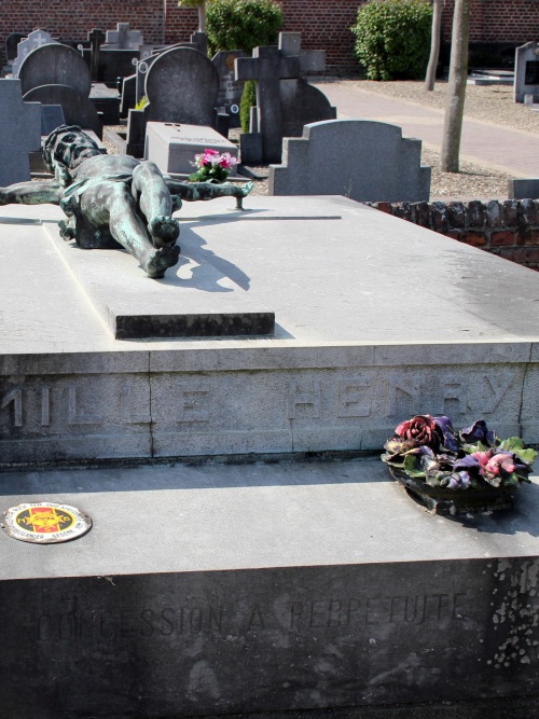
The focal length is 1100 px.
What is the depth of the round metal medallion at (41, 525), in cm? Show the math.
Endpoints: (2, 523), (91, 523)
Physical size ~ 26.4 cm
Apparent size = 91 - 2 = 89 px
Distance = focal length * physical size / apparent size = 1100 * 26.4 / 89 = 326.3 cm
